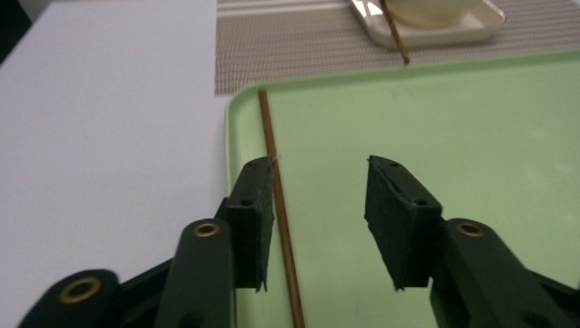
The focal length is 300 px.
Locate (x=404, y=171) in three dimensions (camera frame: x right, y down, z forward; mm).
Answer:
(35, 3, 91)

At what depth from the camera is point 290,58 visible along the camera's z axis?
0.969 ft

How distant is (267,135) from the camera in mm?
222

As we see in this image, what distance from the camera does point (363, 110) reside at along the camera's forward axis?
243mm

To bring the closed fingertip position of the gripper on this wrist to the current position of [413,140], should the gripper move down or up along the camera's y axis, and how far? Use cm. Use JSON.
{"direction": "up", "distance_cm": 2.4}

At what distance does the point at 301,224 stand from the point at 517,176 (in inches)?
5.97

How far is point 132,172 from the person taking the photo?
207 mm

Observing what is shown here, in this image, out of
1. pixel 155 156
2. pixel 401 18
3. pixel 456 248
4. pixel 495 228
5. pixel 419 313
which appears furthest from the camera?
pixel 401 18

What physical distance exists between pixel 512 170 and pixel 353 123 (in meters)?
0.114

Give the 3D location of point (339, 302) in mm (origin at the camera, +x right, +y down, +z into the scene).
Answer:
(26, 72, 152)

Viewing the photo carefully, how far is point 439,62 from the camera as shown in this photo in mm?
267

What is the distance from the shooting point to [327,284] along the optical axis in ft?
0.517

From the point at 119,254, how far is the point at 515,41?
41.1 cm

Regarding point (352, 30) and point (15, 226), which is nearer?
point (15, 226)

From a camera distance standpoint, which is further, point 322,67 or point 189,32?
point 189,32

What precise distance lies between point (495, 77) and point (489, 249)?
0.275 meters

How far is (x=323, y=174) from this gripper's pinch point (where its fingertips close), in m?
0.091

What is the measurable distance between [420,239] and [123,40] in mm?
362

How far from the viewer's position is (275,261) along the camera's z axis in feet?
0.543

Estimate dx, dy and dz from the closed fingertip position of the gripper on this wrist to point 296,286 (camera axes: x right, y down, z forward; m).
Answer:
(-0.007, 0.058, 0.043)

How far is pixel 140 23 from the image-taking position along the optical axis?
0.345m

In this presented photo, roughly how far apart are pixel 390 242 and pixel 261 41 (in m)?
0.284

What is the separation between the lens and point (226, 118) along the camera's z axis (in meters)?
0.219

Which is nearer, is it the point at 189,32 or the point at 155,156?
the point at 155,156

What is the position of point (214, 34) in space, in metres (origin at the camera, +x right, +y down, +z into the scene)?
(-0.084, -0.143, 0.327)

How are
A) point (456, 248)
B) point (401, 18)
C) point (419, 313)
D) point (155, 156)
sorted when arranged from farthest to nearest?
point (401, 18), point (155, 156), point (419, 313), point (456, 248)

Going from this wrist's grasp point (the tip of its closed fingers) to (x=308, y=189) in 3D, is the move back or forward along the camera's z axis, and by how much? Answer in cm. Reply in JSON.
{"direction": "forward", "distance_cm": 8.3}
